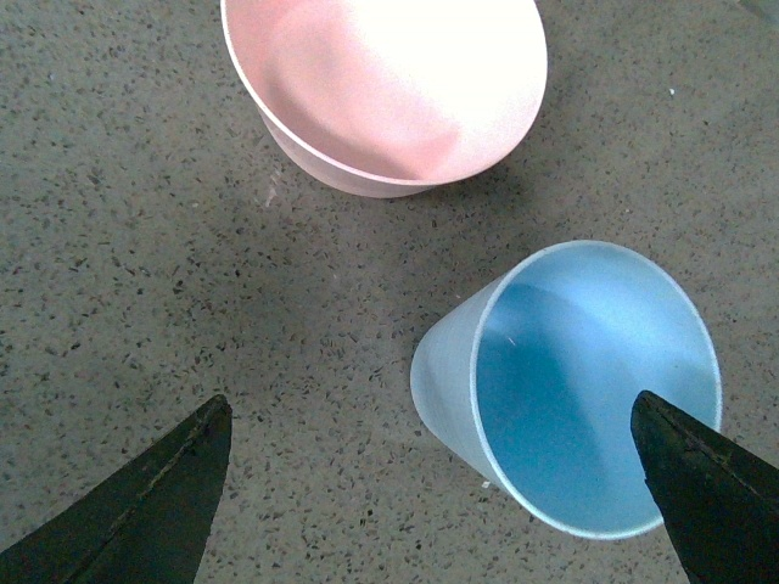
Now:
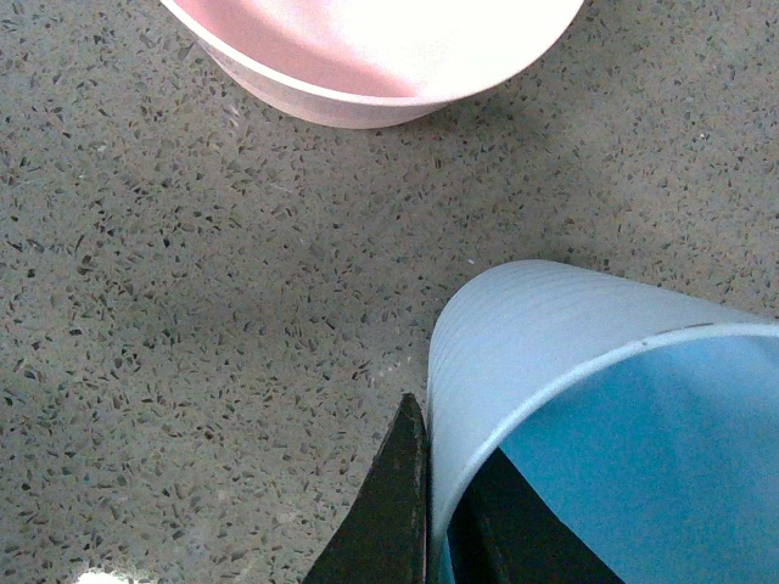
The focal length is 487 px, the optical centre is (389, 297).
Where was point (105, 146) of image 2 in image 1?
[198, 203]
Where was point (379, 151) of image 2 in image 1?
[391, 214]
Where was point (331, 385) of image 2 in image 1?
[353, 384]
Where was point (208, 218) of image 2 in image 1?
[268, 257]
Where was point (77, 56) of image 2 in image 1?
[182, 141]
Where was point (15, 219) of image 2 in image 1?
[132, 252]
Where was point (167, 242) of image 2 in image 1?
[238, 273]
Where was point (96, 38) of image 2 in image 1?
[196, 129]
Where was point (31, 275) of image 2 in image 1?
[139, 293]
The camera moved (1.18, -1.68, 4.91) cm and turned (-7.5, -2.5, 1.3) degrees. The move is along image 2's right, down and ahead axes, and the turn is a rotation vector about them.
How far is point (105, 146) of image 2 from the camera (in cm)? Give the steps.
Same point in image 1: (198, 203)
Lens distortion: small
Without the rotation = (198, 203) rotated by (7.5, 2.5, -1.3) degrees = (213, 141)
Parallax in x = 213 − 105 = 108 px
Pixels from centre = 213 − 389 = -176 px
Depth = (focal length × move right − pixels from centre × move ahead) / parallax = (487 × 1.18 − (-176) × 4.91) / 108 = (574.66 − (-864.16)) / 108 = 1438.82 / 108 = 13.3 cm
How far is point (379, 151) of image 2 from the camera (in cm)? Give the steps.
Same point in image 1: (391, 214)
Lens distortion: small
Without the rotation = (391, 214) rotated by (7.5, 2.5, -1.3) degrees = (410, 146)
Parallax in x = 410 − 379 = 31 px
Pixels from centre = 410 − 389 = 21 px
Depth = (focal length × move right − pixels from centre × move ahead) / parallax = (487 × 1.18 − 21 × 4.91) / 31 = (574.66 − 103.11) / 31 = 471.55 / 31 = 15.2 cm
